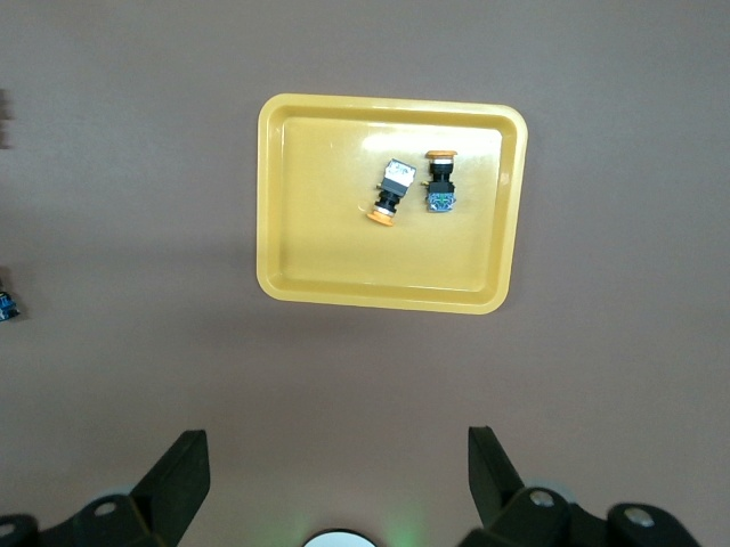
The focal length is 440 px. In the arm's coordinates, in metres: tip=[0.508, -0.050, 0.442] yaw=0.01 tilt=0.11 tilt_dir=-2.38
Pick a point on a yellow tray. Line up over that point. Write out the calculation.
Yellow tray: pixel (382, 300)
Where the gripper would land: (383, 256)
Error right in the image: about -0.001 m
Error up in the image: about -0.056 m
Image right, in the arm's axes = (cos(yaw), sin(yaw)) = (cos(0.01), sin(0.01)) = (1.000, 0.010)
Image up, in the arm's axes = (-sin(yaw), cos(yaw)) = (-0.010, 1.000)
Move = error right * image right + error up * image up = -0.001 * (1.000, 0.010) + (-0.056) * (-0.010, 1.000) = (0.000, -0.056) m
Goal = tip + move = (0.508, -0.050) + (0.000, -0.056) = (0.508, -0.106) m
Length of the move = sqrt(0.000^2 + (-0.056)^2) = 0.056 m
Lined up already (within 0.02 m)? 0.056 >= 0.02, so no
